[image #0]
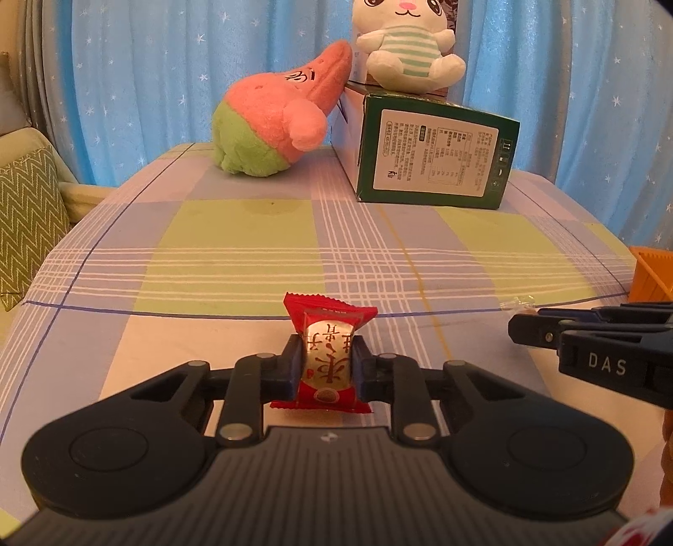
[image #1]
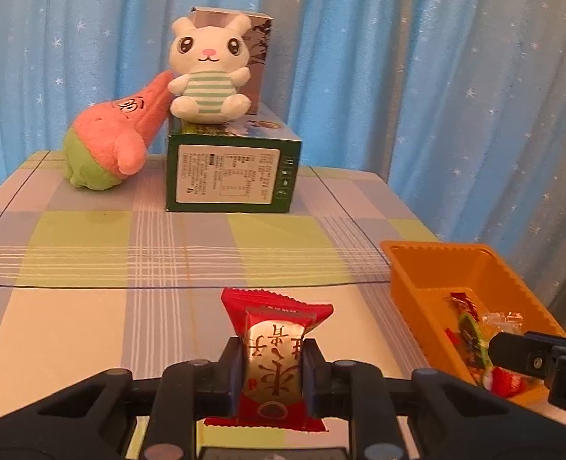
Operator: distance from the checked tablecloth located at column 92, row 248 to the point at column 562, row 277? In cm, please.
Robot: 126 cm.
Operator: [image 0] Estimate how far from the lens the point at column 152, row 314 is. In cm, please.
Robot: 20 cm.
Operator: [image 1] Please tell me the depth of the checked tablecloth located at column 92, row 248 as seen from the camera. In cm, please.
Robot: 46 cm.
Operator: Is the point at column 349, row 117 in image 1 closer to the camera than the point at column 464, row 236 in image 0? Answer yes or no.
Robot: No.
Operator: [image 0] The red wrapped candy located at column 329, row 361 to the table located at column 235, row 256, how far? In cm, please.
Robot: 16 cm.
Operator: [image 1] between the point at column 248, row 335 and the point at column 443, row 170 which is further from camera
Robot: The point at column 443, row 170.
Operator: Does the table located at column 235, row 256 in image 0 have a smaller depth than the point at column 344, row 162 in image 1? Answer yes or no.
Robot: Yes.
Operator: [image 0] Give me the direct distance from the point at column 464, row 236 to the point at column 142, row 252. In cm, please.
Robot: 32 cm.
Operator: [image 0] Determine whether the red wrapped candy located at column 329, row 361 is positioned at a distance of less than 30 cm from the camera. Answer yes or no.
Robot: Yes.
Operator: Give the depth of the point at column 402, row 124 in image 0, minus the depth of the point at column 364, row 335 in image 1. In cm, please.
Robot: -11 cm.
